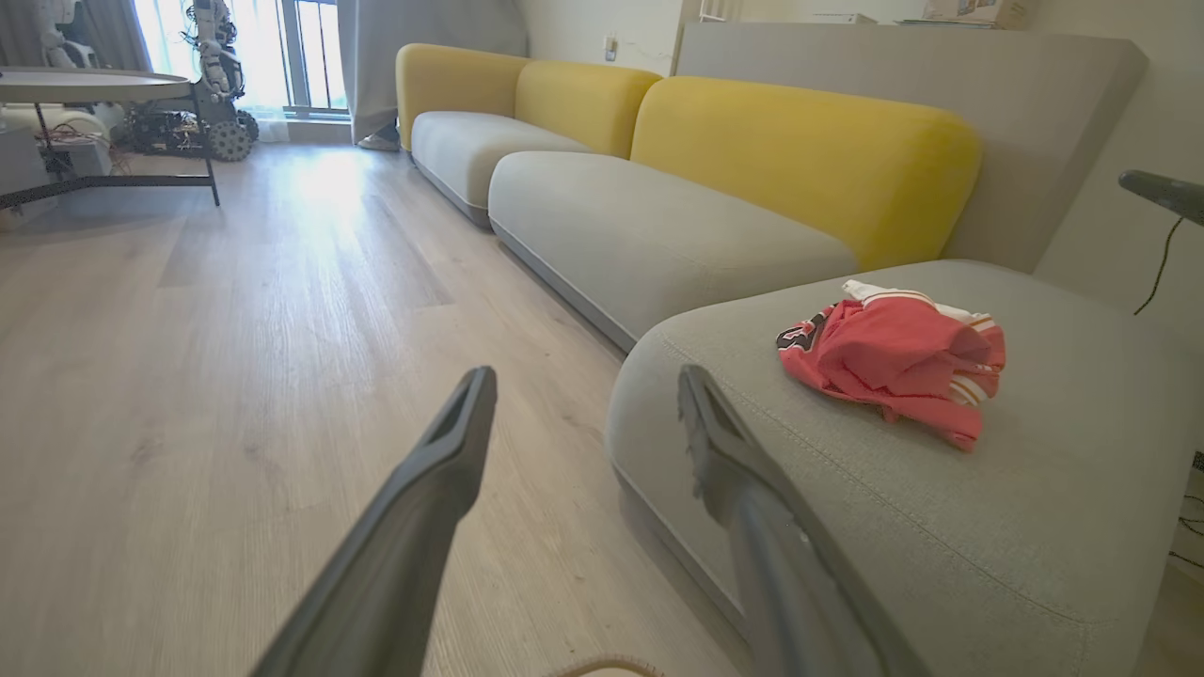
Let me know whether the garment @ [905, 354] exceeds 0.3m in width. Return a boolean.
=> false
what depth is the garment @ [905, 354] at
Tell me briefly.
=> About 0.41m.
